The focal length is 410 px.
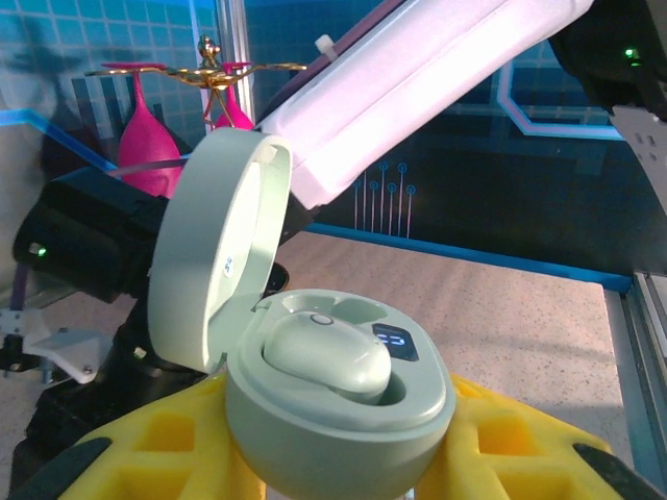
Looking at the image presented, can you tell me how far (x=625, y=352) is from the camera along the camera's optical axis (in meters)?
0.476

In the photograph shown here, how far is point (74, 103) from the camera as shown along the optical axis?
565mm

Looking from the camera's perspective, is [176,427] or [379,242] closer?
[176,427]

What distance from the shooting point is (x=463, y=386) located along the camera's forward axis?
0.255ft

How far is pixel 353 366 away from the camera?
6.2 cm

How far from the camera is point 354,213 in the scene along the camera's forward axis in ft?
2.681

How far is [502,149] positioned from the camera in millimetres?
645

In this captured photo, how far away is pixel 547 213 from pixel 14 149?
2.513ft

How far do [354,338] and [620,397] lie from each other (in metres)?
0.446

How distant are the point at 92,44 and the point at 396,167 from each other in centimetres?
50.9

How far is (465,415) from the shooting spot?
0.068 m

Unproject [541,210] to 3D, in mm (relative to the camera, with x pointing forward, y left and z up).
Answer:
(652, -336, 62)

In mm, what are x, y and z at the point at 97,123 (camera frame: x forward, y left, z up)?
(598, 351, 187)

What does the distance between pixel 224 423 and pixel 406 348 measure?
0.036m

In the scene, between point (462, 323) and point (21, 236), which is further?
point (462, 323)

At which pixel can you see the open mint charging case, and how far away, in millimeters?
(334,417), 54 millimeters

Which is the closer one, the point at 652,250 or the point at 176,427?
the point at 176,427

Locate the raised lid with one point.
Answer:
[224,260]

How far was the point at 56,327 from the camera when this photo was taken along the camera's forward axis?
52.4 centimetres
